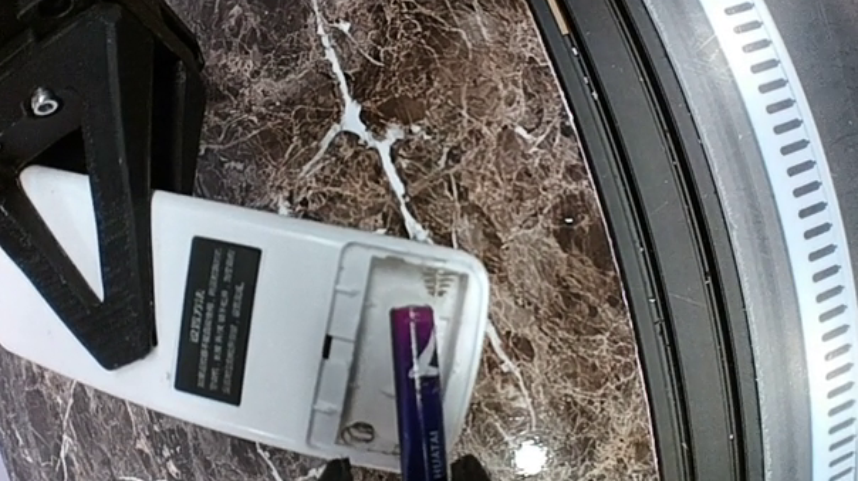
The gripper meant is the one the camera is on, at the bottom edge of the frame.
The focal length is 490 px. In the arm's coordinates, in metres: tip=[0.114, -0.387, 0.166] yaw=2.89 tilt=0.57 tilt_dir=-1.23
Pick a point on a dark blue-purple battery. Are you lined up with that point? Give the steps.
Dark blue-purple battery: at (421, 388)
Spot straight below the gripper: (406, 472)
Gap right in the picture: about 0.002 m
Gap up in the picture: about 0.019 m
Picture right, in the arm's axes = (cos(yaw), sin(yaw)) = (cos(2.89), sin(2.89)) = (-0.969, 0.249)
Picture up, in the arm's axes = (-sin(yaw), cos(yaw)) = (-0.249, -0.969)
Move = gap right * picture right + gap up * picture up = 0.002 * (-0.969, 0.249) + 0.019 * (-0.249, -0.969) = (-0.007, -0.018) m
New position = tip + move = (0.114, -0.387) + (-0.007, -0.018) = (0.107, -0.405) m
Length of the move = sqrt((-0.007)^2 + (-0.018)^2) = 0.019 m
Lined up (within 0.02 m)? 0.019 < 0.02, so yes
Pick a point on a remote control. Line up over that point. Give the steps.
Remote control: at (233, 318)
Spot straight below the gripper: (406, 472)
Gap right in the picture: about -0.037 m
Gap up in the picture: about 0.034 m
Picture right, in the arm's axes = (cos(yaw), sin(yaw)) = (cos(2.89), sin(2.89)) = (-0.969, 0.249)
Picture up, in the arm's axes = (-sin(yaw), cos(yaw)) = (-0.249, -0.969)
Move = gap right * picture right + gap up * picture up = -0.037 * (-0.969, 0.249) + 0.034 * (-0.249, -0.969) = (0.027, -0.042) m
New position = tip + move = (0.114, -0.387) + (0.027, -0.042) = (0.141, -0.429) m
Length of the move = sqrt(0.027^2 + (-0.042)^2) = 0.050 m
Lined up before the move (within 0.02 m)? 0.050 >= 0.02, so no
